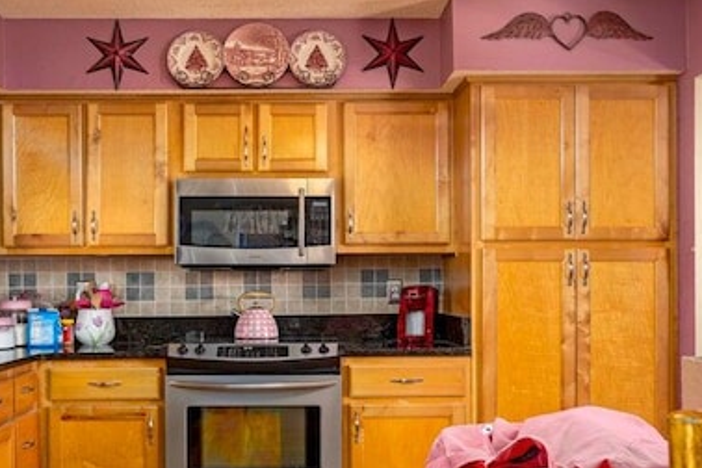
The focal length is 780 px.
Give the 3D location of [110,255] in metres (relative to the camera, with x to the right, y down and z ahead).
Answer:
(-1.20, 0.11, 3.80)

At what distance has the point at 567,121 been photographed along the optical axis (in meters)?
3.59

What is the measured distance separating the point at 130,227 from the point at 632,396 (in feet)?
8.01

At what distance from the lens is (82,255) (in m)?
3.77

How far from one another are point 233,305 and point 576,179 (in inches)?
70.3

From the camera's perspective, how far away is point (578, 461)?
4.53 feet

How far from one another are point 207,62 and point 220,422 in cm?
168

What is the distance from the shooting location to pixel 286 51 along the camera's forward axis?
12.3 ft

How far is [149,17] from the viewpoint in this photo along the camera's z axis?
3707mm

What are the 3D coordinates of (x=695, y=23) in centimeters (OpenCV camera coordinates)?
(147, -90, 355)

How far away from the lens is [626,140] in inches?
142

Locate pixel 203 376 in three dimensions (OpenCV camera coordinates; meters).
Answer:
(-0.65, 0.62, 3.34)

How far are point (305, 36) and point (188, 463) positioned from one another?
80.8 inches

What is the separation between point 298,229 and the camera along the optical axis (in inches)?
146

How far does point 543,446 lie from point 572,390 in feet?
7.12

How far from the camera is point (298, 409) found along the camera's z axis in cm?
338

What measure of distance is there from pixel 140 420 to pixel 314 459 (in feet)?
2.62

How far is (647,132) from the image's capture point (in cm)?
362
